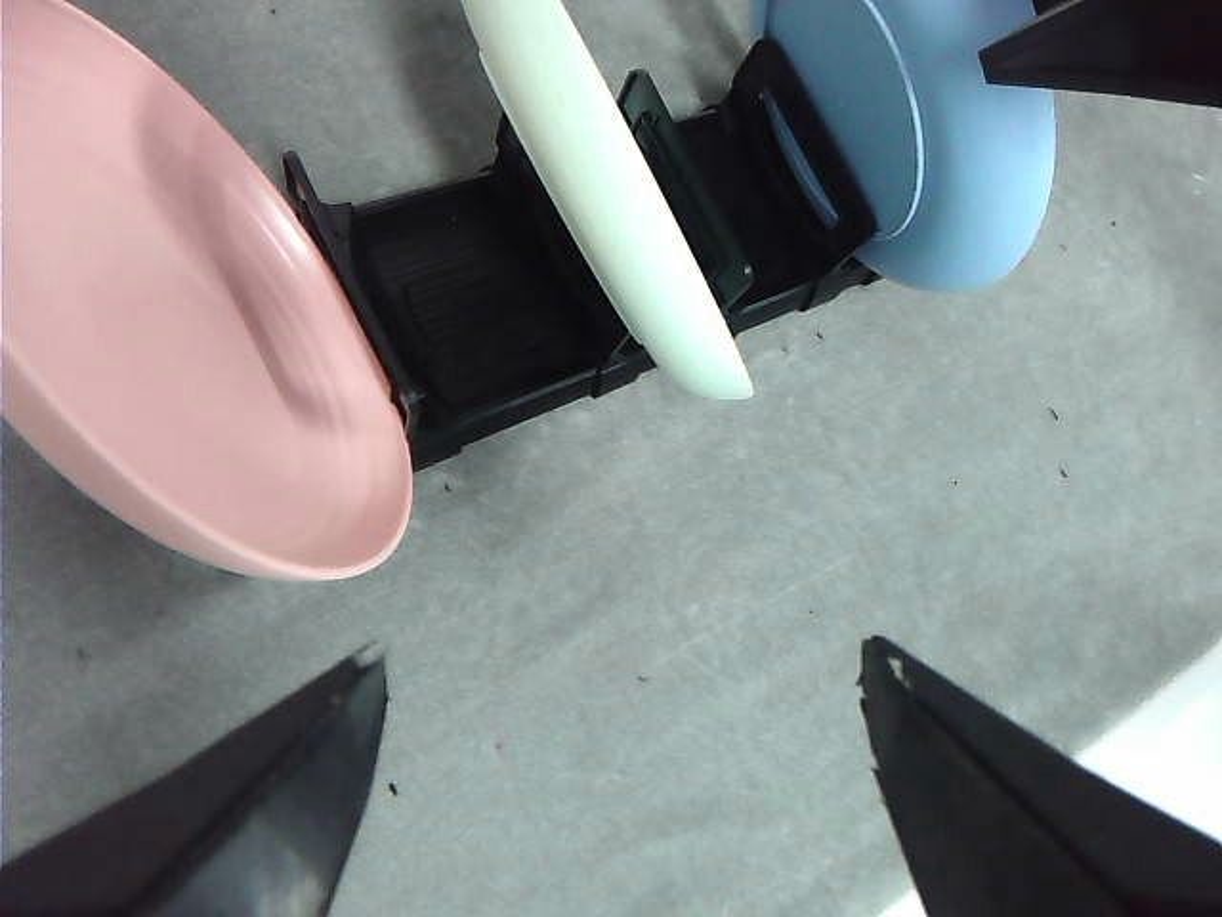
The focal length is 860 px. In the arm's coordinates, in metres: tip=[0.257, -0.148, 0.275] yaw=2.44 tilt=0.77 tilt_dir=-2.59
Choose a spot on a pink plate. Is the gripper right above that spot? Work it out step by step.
Pink plate: pixel (184, 316)
Where the gripper would land: (446, 752)
Offset right in the picture ≈ -0.108 m
Offset up in the picture ≈ 0.142 m
Picture right, in the arm's axes = (cos(yaw), sin(yaw)) = (cos(2.44), sin(2.44)) = (-0.764, 0.645)
Picture up, in the arm's axes = (-sin(yaw), cos(yaw)) = (-0.645, -0.764)
Move = offset right × picture right + offset up × picture up = -0.108 × (-0.764, 0.645) + 0.142 × (-0.645, -0.764) = (-0.009, -0.178) m
New position = tip + move = (0.257, -0.148) + (-0.009, -0.178) = (0.248, -0.326) m
Length of the move = √((-0.009)² + (-0.178)²) = 0.178 m
Lined up (within 0.02 m)? 0.178 ≥ 0.02, so no
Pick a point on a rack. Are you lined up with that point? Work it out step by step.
Rack: pixel (489, 308)
Where the gripper would land: (446, 752)
Offset right in the picture ≈ 0.004 m
Offset up in the picture ≈ 0.196 m
Picture right, in the arm's axes = (cos(yaw), sin(yaw)) = (cos(2.44), sin(2.44)) = (-0.764, 0.645)
Picture up, in the arm's axes = (-sin(yaw), cos(yaw)) = (-0.645, -0.764)
Move = offset right × picture right + offset up × picture up = 0.004 × (-0.764, 0.645) + 0.196 × (-0.645, -0.764) = (-0.129, -0.147) m
New position = tip + move = (0.257, -0.148) + (-0.129, -0.147) = (0.128, -0.295) m
Length of the move = √((-0.129)² + (-0.147)²) = 0.196 m
Lined up (within 0.02 m)? 0.196 ≥ 0.02, so no
